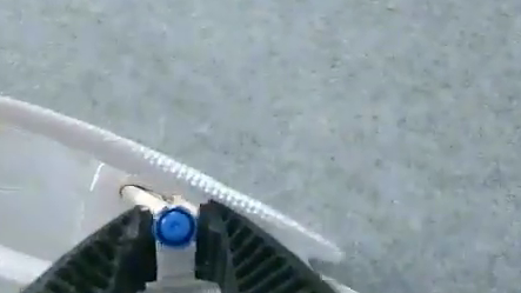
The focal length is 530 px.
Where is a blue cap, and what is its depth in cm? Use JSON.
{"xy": [174, 222], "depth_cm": 13.5}
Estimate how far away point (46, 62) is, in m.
0.429
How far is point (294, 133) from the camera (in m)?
0.355
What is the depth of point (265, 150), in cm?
35.1
